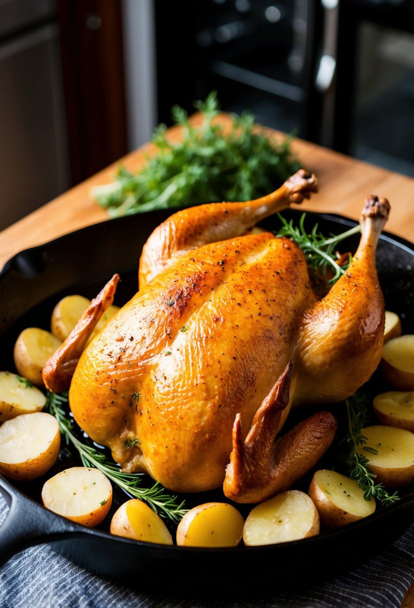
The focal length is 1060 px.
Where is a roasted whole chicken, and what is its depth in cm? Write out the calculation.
Location: (225, 349)
Endpoints: (99, 442), (388, 211)
Size in pixels = sqrt((388 - 99)**2 + (442 - 211)**2) = 370 px
Actual size ~ 25.4 cm
Depth = focal length * actual size / size in pixels = 1060 * 25.4 / 370 = 72.8 cm
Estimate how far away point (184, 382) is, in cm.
69.6
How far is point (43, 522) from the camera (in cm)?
64.7
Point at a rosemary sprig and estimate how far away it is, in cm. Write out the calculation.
Location: (112, 469)
Endpoints: (46, 407), (178, 520)
Size in pixels = sqrt((178 - 46)**2 + (520 - 407)**2) = 174 px
Actual size ~ 12.2 cm
Depth = focal length * actual size / size in pixels = 1060 * 12.2 / 174 = 74.3 cm
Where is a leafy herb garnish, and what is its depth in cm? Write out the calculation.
Location: (202, 165)
Endpoints: (93, 194), (289, 143)
Size in pixels = sqrt((289 - 93)**2 + (194 - 143)**2) = 203 px
Actual size ~ 20.7 cm
Depth = focal length * actual size / size in pixels = 1060 * 20.7 / 203 = 108.1 cm
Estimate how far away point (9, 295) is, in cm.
85.9
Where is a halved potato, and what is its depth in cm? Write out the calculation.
Location: (281, 520)
Endpoints: (242, 532), (316, 509)
Size in pixels = sqrt((316 - 242)**2 + (532 - 509)**2) = 77 px
Actual size ~ 5.0 cm
Depth = focal length * actual size / size in pixels = 1060 * 5.0 / 77 = 68.8 cm
